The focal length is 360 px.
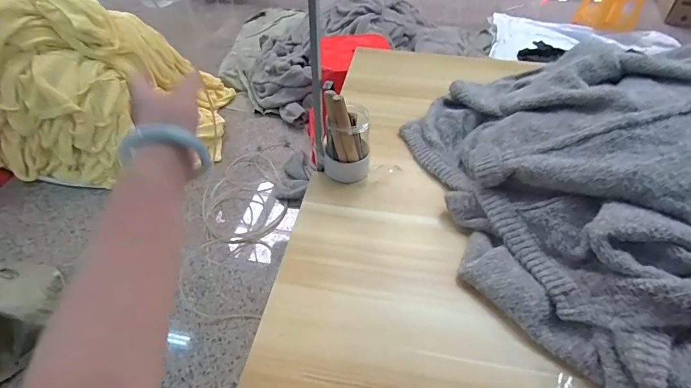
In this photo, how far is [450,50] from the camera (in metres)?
1.81

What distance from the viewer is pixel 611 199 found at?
45.5cm

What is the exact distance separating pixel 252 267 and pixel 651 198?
118.7 centimetres

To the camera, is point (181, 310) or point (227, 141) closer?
point (181, 310)

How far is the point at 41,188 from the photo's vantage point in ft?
5.19

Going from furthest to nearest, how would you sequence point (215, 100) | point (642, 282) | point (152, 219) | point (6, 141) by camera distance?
point (215, 100) → point (6, 141) → point (642, 282) → point (152, 219)

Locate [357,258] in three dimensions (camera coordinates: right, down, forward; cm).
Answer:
(1.8, 9.7, 55.0)

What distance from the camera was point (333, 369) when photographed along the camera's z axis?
43.5 centimetres

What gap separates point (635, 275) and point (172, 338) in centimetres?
119.7

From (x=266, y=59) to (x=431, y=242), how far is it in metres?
1.86

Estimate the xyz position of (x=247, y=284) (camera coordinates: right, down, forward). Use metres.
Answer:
(-0.349, 0.324, 1.303)

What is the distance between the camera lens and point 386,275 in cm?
52.9

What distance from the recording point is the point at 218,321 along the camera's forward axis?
120.7 cm

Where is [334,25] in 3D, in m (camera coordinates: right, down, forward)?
(-0.055, -0.884, 1.910)

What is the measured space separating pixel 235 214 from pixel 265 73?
36.60 inches

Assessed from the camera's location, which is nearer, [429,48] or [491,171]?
[491,171]

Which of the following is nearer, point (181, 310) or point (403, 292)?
point (403, 292)

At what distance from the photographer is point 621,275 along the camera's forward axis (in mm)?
416

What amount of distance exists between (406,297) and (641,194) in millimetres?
311

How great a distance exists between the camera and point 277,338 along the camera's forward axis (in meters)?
0.46

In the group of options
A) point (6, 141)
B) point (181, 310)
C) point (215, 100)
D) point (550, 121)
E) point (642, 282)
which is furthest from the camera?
point (215, 100)

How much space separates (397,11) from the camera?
1883 mm

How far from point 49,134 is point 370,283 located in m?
1.66
